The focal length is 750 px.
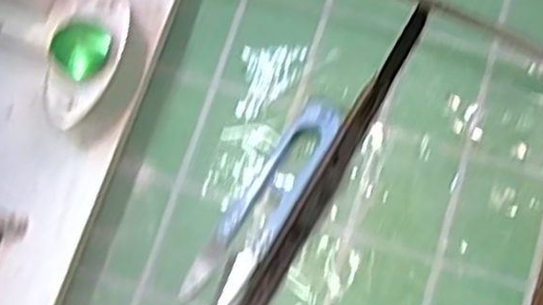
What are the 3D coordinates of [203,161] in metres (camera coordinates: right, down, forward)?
(-0.029, 0.004, 0.328)

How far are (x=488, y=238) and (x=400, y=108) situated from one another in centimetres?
6.8

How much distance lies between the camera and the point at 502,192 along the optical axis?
0.307 metres

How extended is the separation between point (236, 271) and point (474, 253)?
0.099 m

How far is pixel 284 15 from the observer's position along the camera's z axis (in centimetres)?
34.6

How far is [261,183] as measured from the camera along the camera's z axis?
32.3 cm

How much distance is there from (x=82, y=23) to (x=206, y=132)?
0.230 feet

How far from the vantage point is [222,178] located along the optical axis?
32.5 cm

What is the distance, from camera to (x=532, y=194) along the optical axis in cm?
30.5

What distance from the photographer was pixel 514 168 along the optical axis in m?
0.309

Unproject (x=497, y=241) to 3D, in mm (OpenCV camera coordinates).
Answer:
(94, 37, 303)

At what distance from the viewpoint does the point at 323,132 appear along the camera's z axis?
1.048 ft

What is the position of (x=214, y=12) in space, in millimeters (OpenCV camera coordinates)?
(-26, -64, 350)

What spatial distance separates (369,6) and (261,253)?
122mm

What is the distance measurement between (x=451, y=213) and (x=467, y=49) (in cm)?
7.5

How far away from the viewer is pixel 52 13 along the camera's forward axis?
13.23 inches

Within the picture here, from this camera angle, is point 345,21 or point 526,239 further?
point 345,21

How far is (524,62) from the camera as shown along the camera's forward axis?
0.321 m

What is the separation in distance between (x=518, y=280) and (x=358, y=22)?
0.134 m

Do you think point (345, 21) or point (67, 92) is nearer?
point (67, 92)

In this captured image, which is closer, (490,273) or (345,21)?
(490,273)
